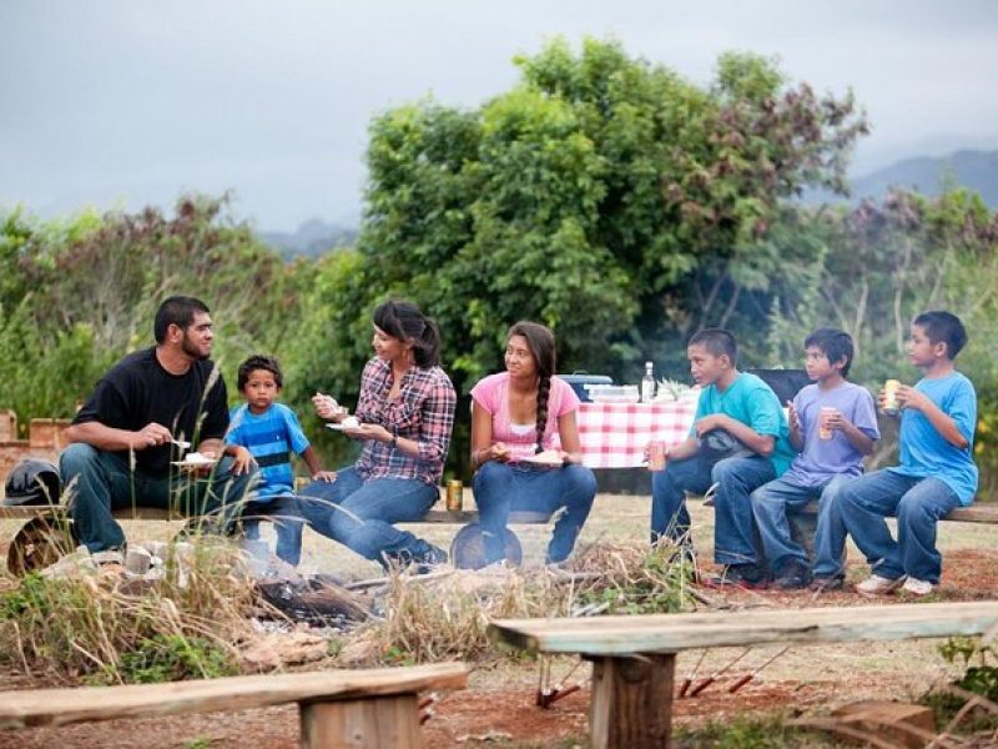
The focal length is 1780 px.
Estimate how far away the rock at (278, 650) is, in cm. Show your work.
Opposite edges: (240, 655), (328, 642)
True span ≈ 30.0 cm
Span in pixels = √((328 − 240)² + (655 − 642)²) = 89 px
Depth = focal length × true span / span in pixels = 1780 × 30.0 / 89 = 600.0 cm
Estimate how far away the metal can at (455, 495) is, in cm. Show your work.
Opposite edges: (454, 478), (454, 511)
True span ≈ 15.2 cm
Span in pixels = 511 − 478 = 33 px
Depth = focal length × true span / span in pixels = 1780 × 15.2 / 33 = 819.9 cm
